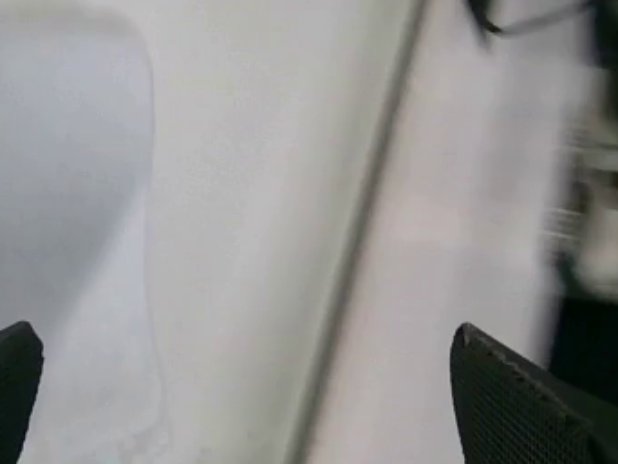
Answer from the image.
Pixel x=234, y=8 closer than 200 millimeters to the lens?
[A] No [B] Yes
A
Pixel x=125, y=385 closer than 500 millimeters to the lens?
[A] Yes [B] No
A
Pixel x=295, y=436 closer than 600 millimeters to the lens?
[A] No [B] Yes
B
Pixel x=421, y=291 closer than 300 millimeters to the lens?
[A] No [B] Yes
A
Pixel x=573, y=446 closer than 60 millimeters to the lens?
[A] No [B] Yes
A
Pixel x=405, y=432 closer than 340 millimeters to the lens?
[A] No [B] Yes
A
